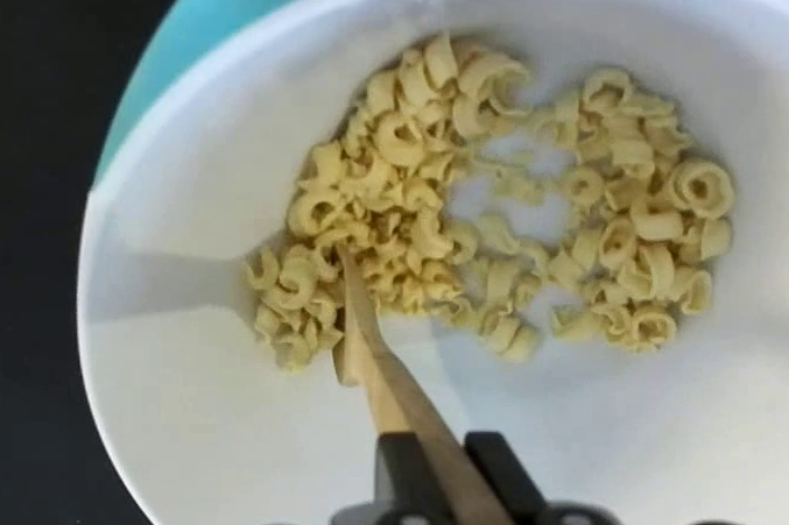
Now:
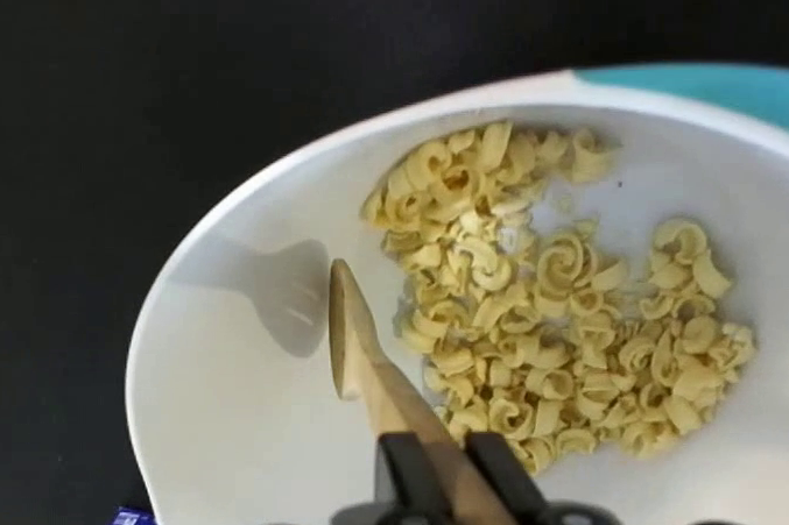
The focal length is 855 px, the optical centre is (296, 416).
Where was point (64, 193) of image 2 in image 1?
[21, 256]
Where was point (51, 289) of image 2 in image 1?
[30, 353]
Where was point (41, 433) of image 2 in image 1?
[53, 499]
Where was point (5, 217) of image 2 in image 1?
out of view
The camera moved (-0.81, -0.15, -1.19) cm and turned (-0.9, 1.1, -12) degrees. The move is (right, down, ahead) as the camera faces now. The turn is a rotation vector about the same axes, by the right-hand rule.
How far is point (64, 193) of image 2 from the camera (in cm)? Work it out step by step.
Match in image 1: (21, 256)
Lens distortion: small
Corrected for the turn = (21, 256) rotated by (0.9, -1.1, 12) degrees = (43, 185)
Shift in x = 43 − 64 = -21 px
Pixels from centre = 43 − 296 = -253 px
Depth = (focal length × move right − pixels from centre × move ahead) / shift = (855 × (-0.81) − (-253) × (-1.19)) / (-21) = (-692.55 − 301.07) / (-21) = -993.62 / (-21) = 47.3 cm
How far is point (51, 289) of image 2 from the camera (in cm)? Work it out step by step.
Match in image 1: (30, 353)
Lens distortion: small
Corrected for the turn = (30, 353) rotated by (0.9, -1.1, 12) degrees = (32, 283)
Shift in x = 32 − 51 = -19 px
Pixels from centre = 32 − 296 = -264 px
Depth = (focal length × move right − pixels from centre × move ahead) / shift = (855 × (-0.81) − (-264) × (-1.19)) / (-19) = (-692.55 − 314.16) / (-19) = -1006.71 / (-19) = 53.0 cm
